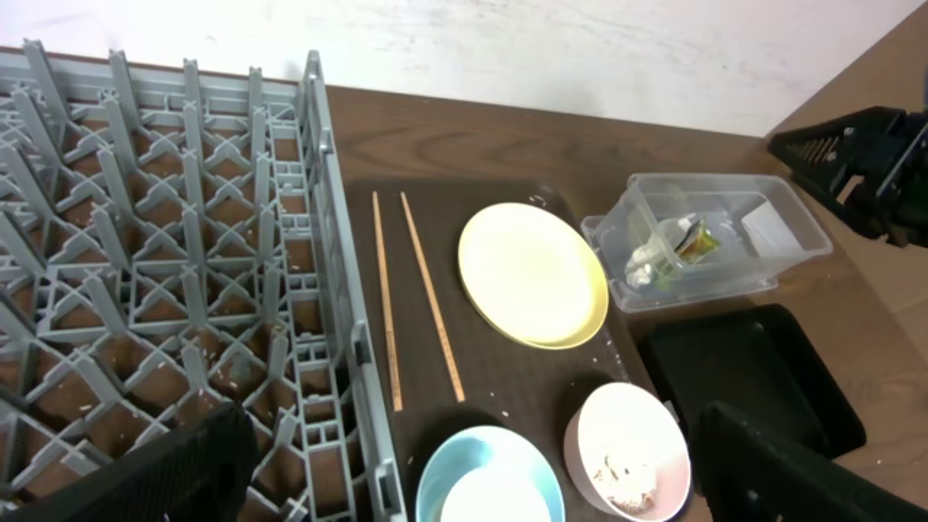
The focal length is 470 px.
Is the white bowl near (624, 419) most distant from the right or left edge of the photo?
left
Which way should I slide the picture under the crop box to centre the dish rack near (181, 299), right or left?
right
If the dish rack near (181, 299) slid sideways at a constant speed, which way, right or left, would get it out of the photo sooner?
left
